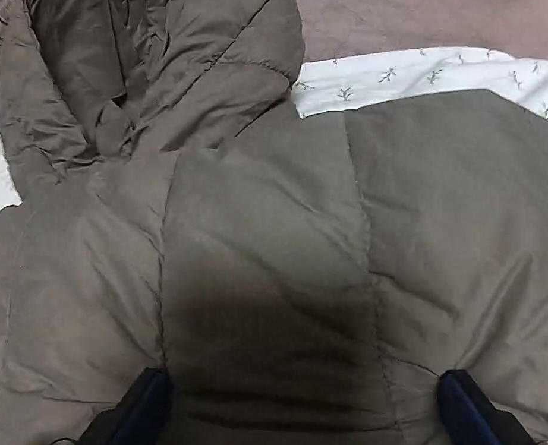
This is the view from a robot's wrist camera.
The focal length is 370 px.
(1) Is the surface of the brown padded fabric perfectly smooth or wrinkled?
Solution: Wrinkled
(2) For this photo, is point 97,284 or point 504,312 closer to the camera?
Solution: point 504,312
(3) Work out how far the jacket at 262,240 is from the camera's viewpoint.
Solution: 12.1 centimetres
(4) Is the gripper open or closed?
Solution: The gripper is open, with its two fingers spread wide apart.
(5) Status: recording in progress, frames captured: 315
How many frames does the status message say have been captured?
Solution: 315 frames
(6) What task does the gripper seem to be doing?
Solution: It seems to be handling or folding a padded brown garment.
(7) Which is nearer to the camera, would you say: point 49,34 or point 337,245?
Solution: point 337,245
